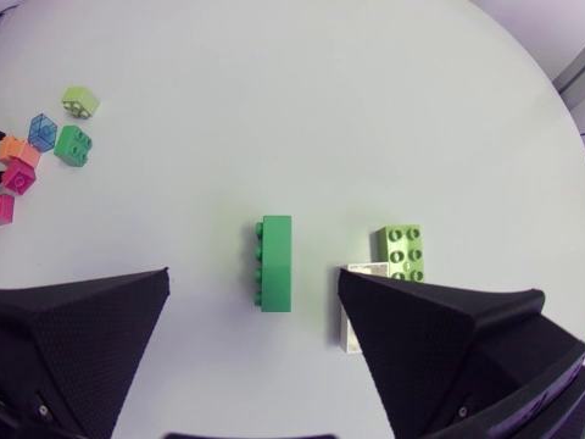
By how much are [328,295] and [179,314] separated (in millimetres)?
113

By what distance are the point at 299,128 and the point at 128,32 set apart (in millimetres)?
274

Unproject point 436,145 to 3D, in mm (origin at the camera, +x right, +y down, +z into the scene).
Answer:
(144, -69, 240)

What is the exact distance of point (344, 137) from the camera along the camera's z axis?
0.233 meters

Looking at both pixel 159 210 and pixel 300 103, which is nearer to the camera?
pixel 159 210

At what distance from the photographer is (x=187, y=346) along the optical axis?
186 mm

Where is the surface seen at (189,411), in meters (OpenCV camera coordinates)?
(-0.076, 0.156, 0.173)

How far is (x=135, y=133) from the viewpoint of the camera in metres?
0.221

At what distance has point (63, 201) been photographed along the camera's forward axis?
0.660ft

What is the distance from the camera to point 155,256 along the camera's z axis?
199mm

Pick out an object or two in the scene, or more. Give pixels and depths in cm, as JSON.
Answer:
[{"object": "long green brick", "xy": [277, 261], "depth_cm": 17.4}]

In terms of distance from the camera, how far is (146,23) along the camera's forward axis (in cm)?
26.0

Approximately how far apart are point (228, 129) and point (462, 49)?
348 mm

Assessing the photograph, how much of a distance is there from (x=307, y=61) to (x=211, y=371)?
29.6cm

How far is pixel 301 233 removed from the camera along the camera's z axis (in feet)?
0.694

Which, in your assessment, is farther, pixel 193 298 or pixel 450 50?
pixel 450 50

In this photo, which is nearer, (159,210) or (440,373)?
(440,373)

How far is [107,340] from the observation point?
0.194 ft
